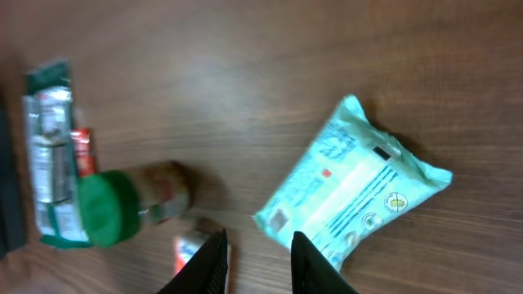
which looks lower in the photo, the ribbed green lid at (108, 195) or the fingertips the fingertips
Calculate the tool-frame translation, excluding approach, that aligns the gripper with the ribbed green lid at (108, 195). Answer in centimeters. left 12.6 cm, then down 5.7 cm
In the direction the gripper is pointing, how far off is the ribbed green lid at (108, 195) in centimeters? approximately 11.0 cm
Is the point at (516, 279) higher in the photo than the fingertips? no
